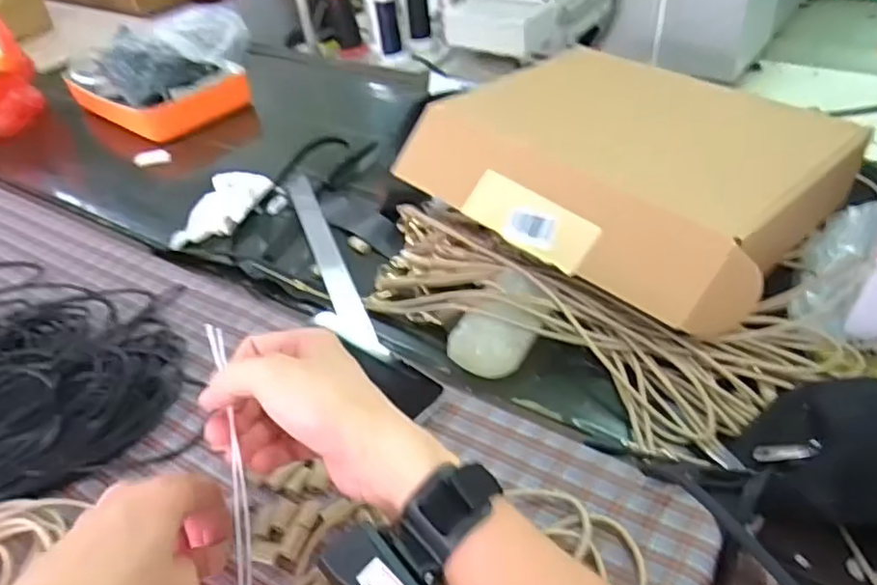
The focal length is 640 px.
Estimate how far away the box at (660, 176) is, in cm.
63.2
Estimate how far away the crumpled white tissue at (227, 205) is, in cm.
77.1
